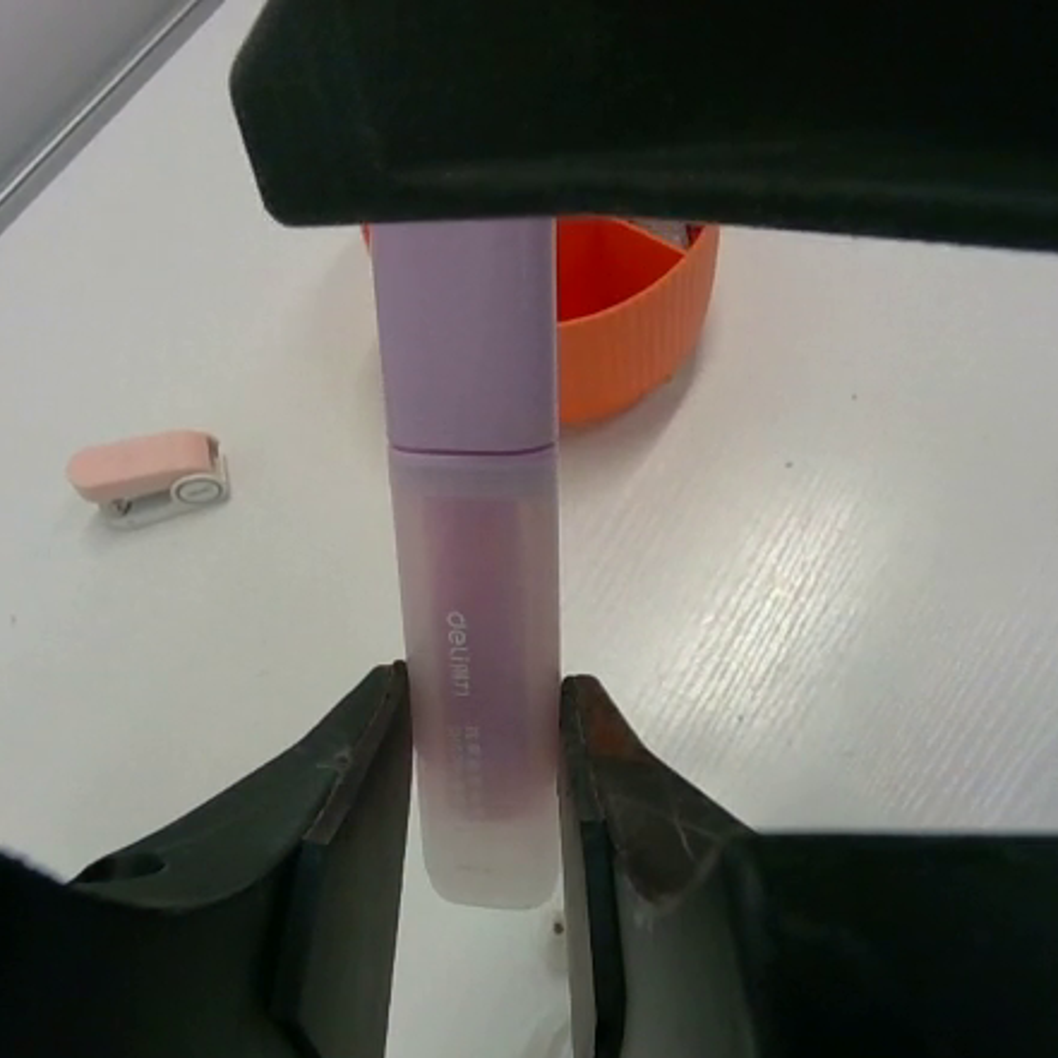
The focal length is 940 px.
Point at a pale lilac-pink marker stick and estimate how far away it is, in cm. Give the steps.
Location: (466, 603)
Endpoints: (399, 565), (558, 563)
Size in the image = √((558 - 399)² + (565 - 563)²) = 159 px
Actual size ≈ 2.3 cm
Distance from the camera = focal length × actual size / size in the image = 940 × 2.3 / 159 = 13.6 cm
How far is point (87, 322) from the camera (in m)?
0.50
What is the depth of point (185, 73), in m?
0.56
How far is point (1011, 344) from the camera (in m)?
0.43
